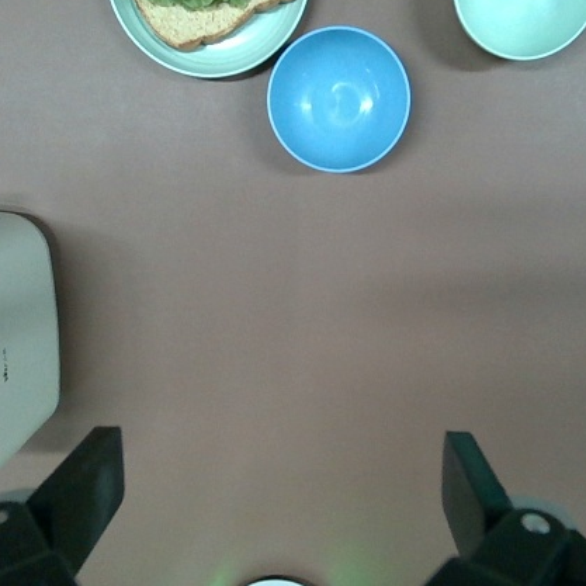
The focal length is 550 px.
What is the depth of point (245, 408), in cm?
63.9
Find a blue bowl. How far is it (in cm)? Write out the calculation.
Pixel: (339, 86)
Endpoints: (338, 27), (338, 172)
Size in the image = 172 - 27 = 145 px
Physical size: about 13.6 cm
Distance from the camera = focal length * physical size / size in the image = 550 * 13.6 / 145 = 51.6 cm
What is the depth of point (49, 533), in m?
0.113
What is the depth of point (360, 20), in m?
0.552
